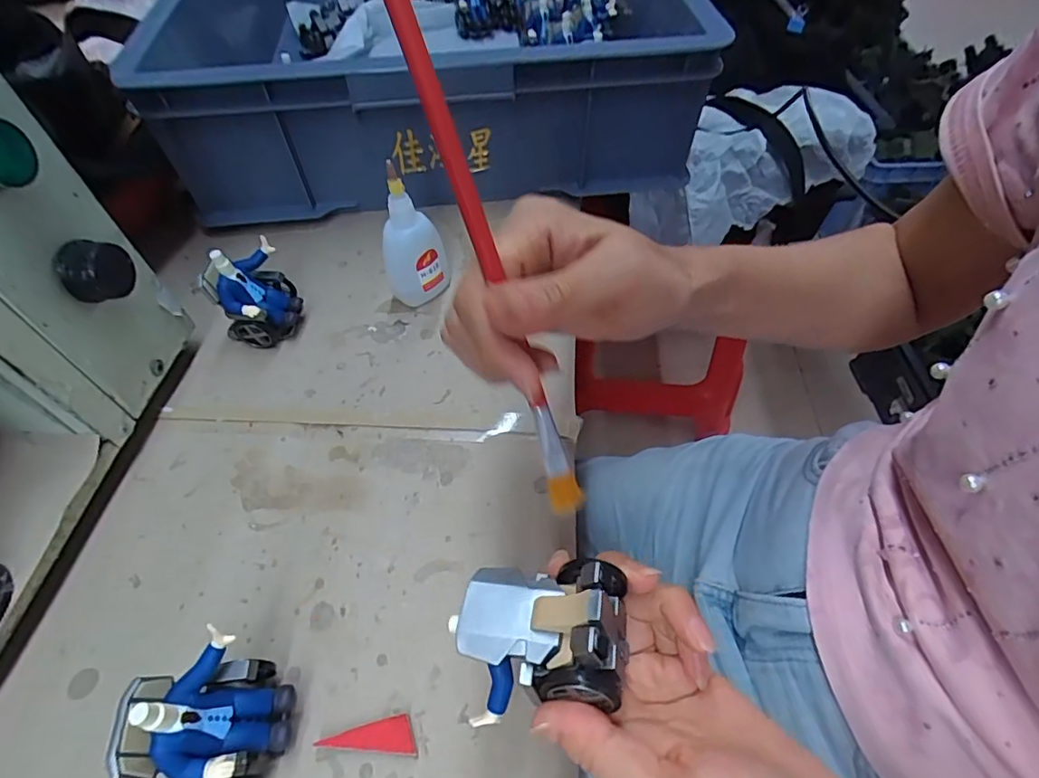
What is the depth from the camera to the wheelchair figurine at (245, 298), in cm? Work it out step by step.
Opposite edges: (216, 248), (270, 348)
Actual size parallel to the image plane ≈ 7.5 cm
Apparent size = √((270 - 216)² + (348 - 248)²) = 114 px
Focal length ≈ 550 px
Depth = focal length · actual size / apparent size = 550 · 7.5 / 114 = 36.2 cm
